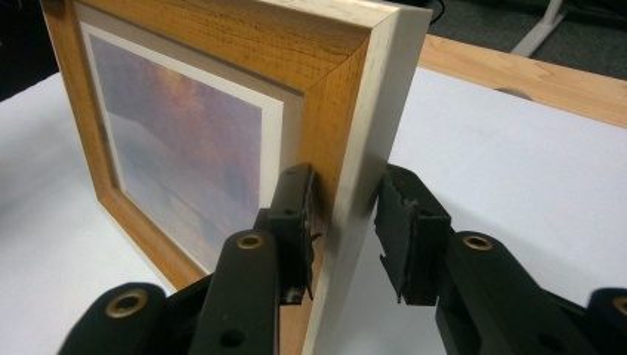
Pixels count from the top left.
distance camera to the spot at pixel column 334, row 80: 8.5 centimeters
real distance the spot at pixel column 334, row 80 to the spot at pixel column 404, row 287: 5.6 centimeters
the spot at pixel column 596, row 62 depth value: 121.6 centimeters
the spot at pixel column 561, row 153 distance to camera: 25.7 centimeters
foreground pick, the spot at pixel column 423, row 293 vs the spot at pixel column 528, row 222: the spot at pixel column 423, row 293
the spot at pixel column 404, row 287 depth (from camera): 8.0 centimeters
